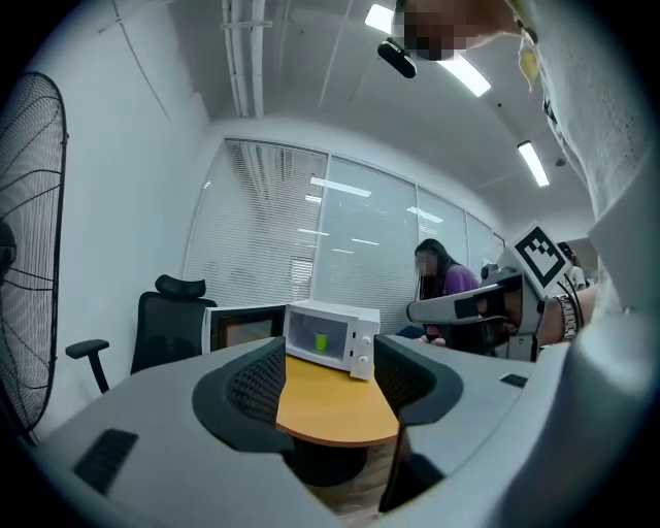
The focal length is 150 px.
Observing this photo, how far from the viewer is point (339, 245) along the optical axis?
1367 mm

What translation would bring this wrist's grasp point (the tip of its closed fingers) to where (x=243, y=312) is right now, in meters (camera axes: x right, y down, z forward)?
(-0.314, 0.130, 0.396)

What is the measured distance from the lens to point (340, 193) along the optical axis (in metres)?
1.420

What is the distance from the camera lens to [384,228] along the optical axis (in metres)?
1.503

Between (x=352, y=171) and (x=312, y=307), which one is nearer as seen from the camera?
(x=312, y=307)

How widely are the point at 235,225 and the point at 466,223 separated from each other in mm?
3025

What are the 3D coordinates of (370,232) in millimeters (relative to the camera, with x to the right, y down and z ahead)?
(403, -287, 1457)

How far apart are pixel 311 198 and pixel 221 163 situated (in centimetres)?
96.7

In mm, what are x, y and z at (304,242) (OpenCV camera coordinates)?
(-204, -163, 1293)

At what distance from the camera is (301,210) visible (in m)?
1.313

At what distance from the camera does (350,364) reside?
580 millimetres

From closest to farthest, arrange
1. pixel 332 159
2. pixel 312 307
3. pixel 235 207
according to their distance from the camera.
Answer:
pixel 312 307 < pixel 235 207 < pixel 332 159

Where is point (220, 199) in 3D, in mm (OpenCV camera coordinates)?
(-951, -549, 1147)

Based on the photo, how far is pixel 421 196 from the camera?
169.6 cm

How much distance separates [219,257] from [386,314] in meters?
1.577

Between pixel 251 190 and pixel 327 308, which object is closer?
pixel 327 308

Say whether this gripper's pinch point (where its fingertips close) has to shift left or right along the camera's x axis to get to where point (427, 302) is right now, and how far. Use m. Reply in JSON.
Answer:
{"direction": "right", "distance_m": 0.112}

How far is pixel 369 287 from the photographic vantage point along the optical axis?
1404 millimetres

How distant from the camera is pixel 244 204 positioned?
1199 millimetres

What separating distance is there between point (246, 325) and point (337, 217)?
115.1 cm

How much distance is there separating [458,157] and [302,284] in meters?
3.204

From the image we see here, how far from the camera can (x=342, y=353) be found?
67.7cm

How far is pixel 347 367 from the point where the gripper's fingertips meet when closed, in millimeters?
619

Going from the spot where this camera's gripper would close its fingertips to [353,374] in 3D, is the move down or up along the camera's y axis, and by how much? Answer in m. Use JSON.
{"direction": "down", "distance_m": 0.397}

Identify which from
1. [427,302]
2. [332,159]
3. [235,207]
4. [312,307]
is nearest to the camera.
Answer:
[427,302]

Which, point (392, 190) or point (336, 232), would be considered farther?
point (392, 190)

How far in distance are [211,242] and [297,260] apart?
739 mm
